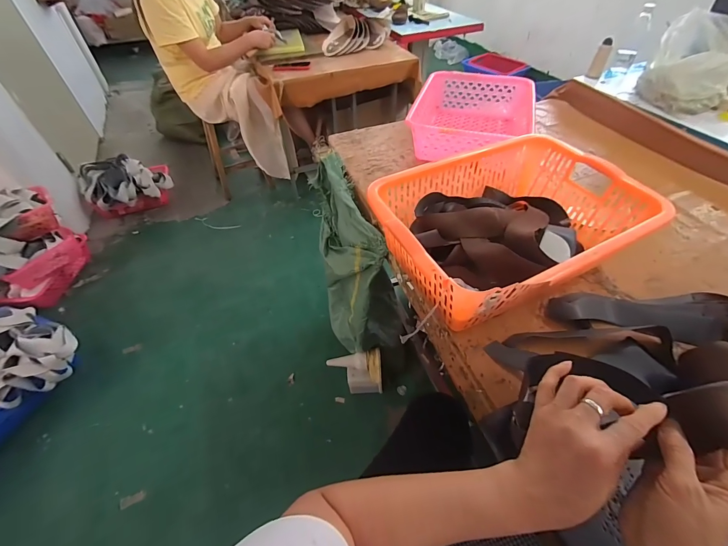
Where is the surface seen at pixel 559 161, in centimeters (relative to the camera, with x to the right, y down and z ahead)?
(41.8, -23.9, 70.3)

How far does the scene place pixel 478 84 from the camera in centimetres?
108.1

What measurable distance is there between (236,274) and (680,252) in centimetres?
157.1

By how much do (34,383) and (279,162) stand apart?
139.0 cm

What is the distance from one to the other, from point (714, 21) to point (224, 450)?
1911mm

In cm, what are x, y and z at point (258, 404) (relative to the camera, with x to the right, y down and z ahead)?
(-37.8, 46.7, 117.5)

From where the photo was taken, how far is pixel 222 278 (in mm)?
1572

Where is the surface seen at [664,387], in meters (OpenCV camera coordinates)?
(0.435, 0.166, 0.477)

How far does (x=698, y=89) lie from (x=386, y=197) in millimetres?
1013

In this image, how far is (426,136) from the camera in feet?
2.884

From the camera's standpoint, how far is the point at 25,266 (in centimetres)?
132.3

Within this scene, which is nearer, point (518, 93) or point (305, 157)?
point (518, 93)

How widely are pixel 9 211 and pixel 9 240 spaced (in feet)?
0.404

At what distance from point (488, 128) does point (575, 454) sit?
3.426ft

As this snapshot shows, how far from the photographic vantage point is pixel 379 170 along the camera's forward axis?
926 mm

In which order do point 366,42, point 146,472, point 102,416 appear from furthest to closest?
point 366,42
point 102,416
point 146,472

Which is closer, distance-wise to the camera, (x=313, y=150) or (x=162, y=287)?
(x=162, y=287)

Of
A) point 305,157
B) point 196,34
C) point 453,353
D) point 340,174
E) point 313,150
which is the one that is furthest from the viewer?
point 305,157

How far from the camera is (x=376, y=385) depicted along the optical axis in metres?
1.166

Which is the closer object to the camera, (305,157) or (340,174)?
(340,174)

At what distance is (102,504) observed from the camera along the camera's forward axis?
961 mm

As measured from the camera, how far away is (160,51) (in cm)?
143.9

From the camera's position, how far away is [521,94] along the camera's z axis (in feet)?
3.442
